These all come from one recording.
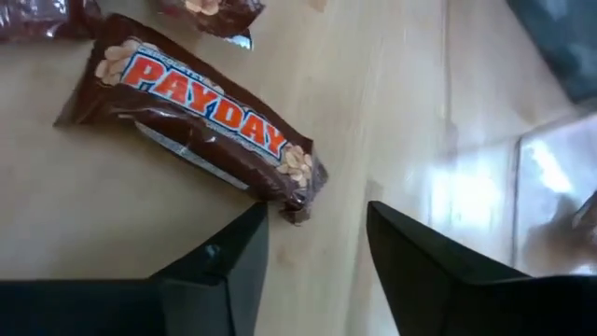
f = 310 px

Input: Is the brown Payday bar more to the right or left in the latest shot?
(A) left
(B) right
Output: A
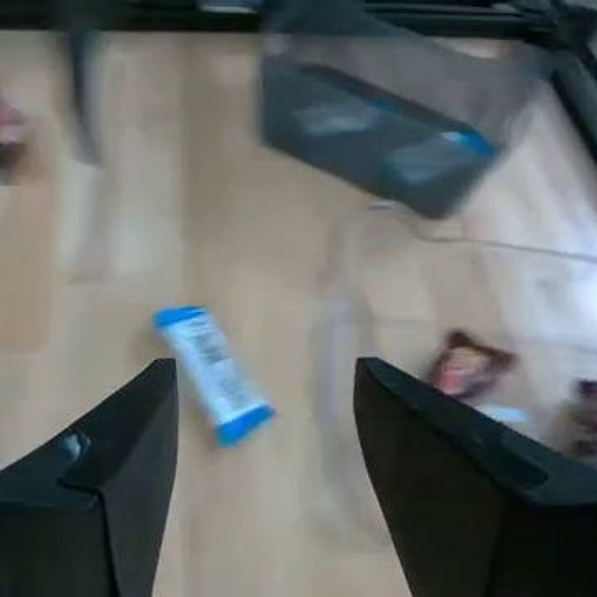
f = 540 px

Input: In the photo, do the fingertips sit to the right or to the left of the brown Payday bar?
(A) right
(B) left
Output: B
